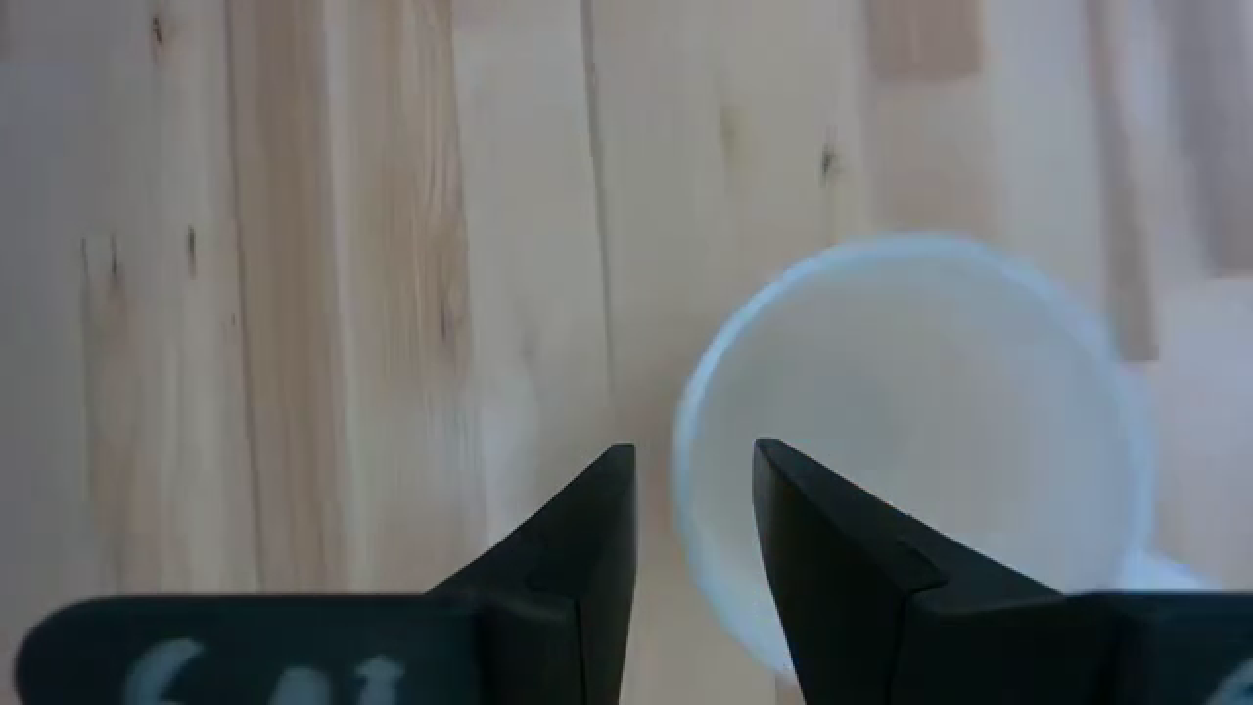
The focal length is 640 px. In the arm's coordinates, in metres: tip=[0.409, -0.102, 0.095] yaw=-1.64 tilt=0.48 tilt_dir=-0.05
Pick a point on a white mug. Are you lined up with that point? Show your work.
White mug: at (911, 359)
Going straight down, the gripper lands at: (669, 457)
Gap right in the picture ≈ 0.079 m
Gap up in the picture ≈ 0.032 m
Picture right, in the arm's axes = (cos(yaw), sin(yaw)) = (cos(-1.64), sin(-1.64)) = (-0.069, -0.998)
Picture up, in the arm's axes = (-sin(yaw), cos(yaw)) = (0.998, -0.069)
Move = gap right × picture right + gap up × picture up = 0.079 × (-0.069, -0.998) + 0.032 × (0.998, -0.069) = (0.026, -0.081) m
New position = tip + move = (0.409, -0.102) + (0.026, -0.081) = (0.435, -0.183) m
Length of the move = √(0.026² + (-0.081)²) = 0.085 m
Lined up (within 0.02 m)? 0.085 ≥ 0.02, so no
